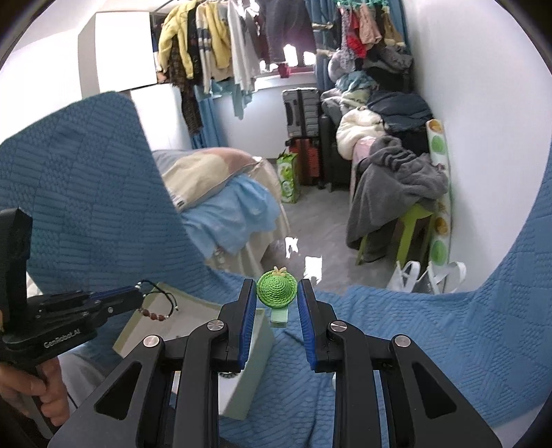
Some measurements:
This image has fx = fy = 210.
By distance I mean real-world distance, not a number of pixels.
1. Compute the norm of the vector from the spot at pixel column 188, row 266 to the spot at pixel column 114, row 209. Use a full sentence.
The spot at pixel column 188, row 266 and the spot at pixel column 114, row 209 are 22.9 centimeters apart.
2. Is it more than 63 centimeters from the camera to the spot at pixel column 139, row 324? Reply YES or NO.
NO.
3. How far into the scene is the spot at pixel column 114, row 163, counting from the camera? Use a full sentence.
In camera coordinates, the spot at pixel column 114, row 163 has a depth of 29.8 centimeters.
4. Work out how far the spot at pixel column 114, row 163 is from the spot at pixel column 185, row 136. Use a full sentence.
The spot at pixel column 114, row 163 and the spot at pixel column 185, row 136 are 236.0 centimeters apart.
